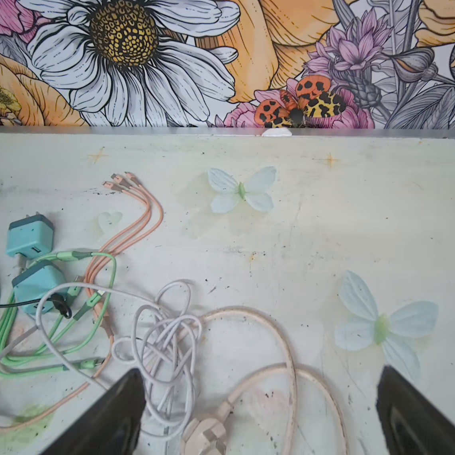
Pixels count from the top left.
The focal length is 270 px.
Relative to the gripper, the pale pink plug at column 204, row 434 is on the left.
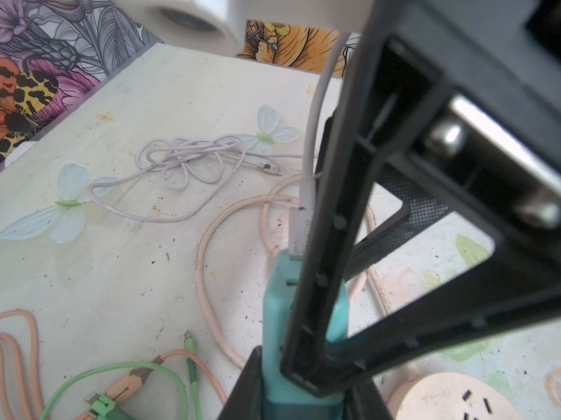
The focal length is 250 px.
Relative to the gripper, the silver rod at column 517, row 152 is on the right.
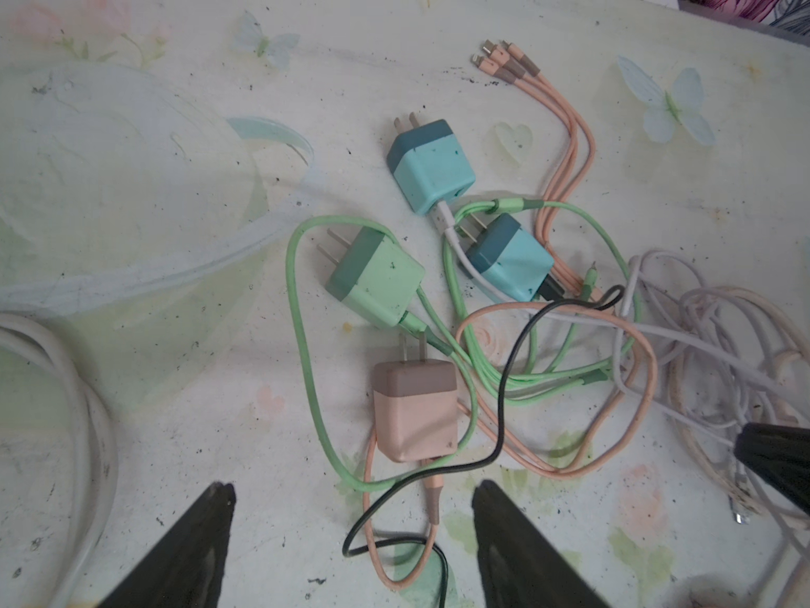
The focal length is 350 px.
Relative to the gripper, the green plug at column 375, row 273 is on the right.
